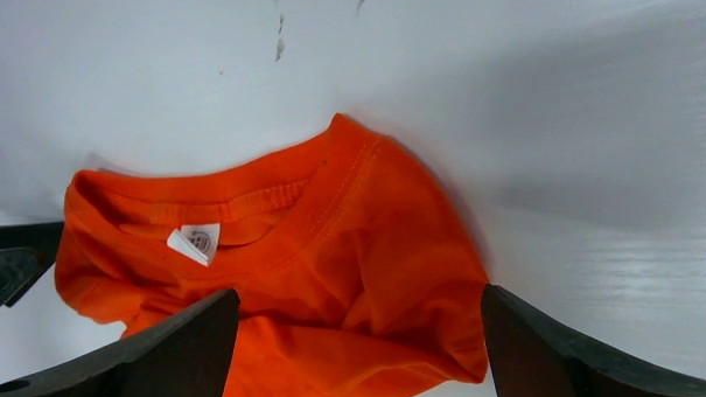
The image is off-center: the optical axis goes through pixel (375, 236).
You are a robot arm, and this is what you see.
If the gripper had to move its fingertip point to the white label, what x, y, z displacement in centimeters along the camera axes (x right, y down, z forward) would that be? (-9.0, -1.6, 9.3)
